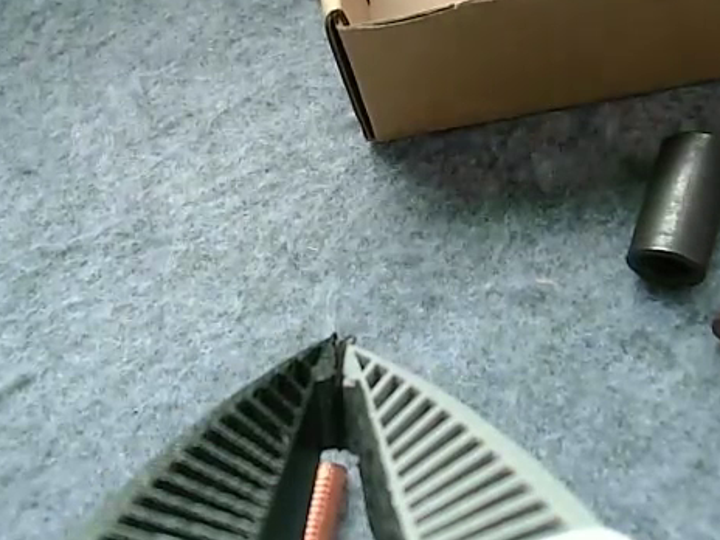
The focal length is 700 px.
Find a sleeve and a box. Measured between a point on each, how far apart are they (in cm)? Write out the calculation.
Sleeve: at (678, 208), depth ≈ 16.3 cm
Box: at (567, 19), depth ≈ 16.4 cm
Offset in the image plane ≈ 5.1 cm
Depth offset = 16.4 - 16.3 = 0.1 cm
Total distance = √(offset in the image plane² + depth offset²) = √(5.1² + 0.1²) = 5.1 cm
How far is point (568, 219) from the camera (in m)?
0.184
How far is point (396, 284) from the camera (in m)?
0.186
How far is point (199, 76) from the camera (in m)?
0.231
